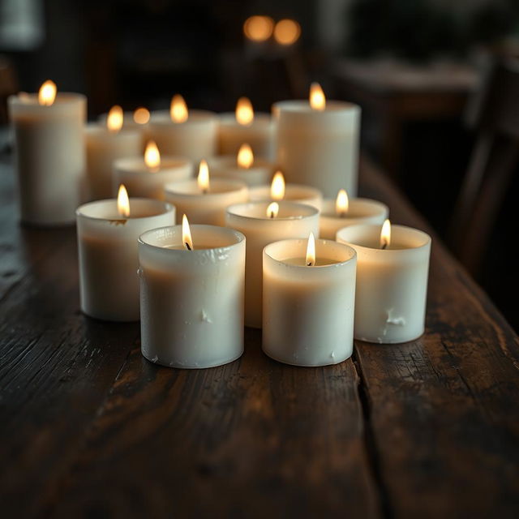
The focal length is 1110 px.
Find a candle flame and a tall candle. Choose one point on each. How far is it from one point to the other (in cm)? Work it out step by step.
Candle flame: pixel (186, 233), depth ≈ 78.4 cm
Tall candle: pixel (49, 154), depth ≈ 108.7 cm
Difference in the image plane ≈ 17.5 cm
Depth difference = 108.7 - 78.4 = 30.3 cm
Straight-line distance = sqrt(difference in the image plane^2 + depth difference^2) = sqrt(17.5^2 + 30.3^2) = 35.0 cm
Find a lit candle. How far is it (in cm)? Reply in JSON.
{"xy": [192, 295], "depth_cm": 75.3}
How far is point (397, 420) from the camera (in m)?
0.695
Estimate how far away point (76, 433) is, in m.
0.677
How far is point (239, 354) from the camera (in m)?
0.783
